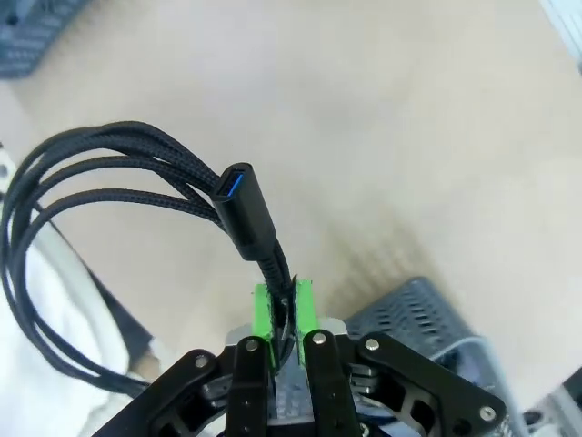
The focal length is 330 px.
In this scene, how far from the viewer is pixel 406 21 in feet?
0.830

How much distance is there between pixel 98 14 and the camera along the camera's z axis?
26.0 centimetres

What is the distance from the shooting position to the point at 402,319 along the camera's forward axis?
28.0cm

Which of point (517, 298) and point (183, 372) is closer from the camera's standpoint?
point (183, 372)

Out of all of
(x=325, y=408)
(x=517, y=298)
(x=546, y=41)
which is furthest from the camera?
(x=517, y=298)

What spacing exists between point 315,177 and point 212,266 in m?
0.140

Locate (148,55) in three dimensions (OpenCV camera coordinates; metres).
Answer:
(-0.142, -0.165, 0.274)

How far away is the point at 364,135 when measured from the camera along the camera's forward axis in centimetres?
28.8

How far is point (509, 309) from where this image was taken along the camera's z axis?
334mm

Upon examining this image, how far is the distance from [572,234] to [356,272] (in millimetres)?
283

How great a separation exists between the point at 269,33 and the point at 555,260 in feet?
1.344

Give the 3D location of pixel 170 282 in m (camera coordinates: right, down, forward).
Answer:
(-0.135, 0.065, 0.345)

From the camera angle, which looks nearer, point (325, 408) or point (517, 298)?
point (325, 408)

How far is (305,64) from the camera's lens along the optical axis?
27.2 centimetres

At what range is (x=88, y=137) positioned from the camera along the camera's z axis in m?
0.112

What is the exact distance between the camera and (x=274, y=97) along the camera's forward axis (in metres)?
0.283

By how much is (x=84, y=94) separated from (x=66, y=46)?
0.069 m

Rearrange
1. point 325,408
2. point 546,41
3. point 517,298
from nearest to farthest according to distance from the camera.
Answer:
point 325,408 < point 546,41 < point 517,298

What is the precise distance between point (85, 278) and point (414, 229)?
36.8 centimetres

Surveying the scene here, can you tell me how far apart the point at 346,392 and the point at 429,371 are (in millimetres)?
29

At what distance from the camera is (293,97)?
28.2cm

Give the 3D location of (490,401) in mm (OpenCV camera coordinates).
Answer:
(56, 51, 73)

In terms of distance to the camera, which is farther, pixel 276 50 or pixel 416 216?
pixel 416 216
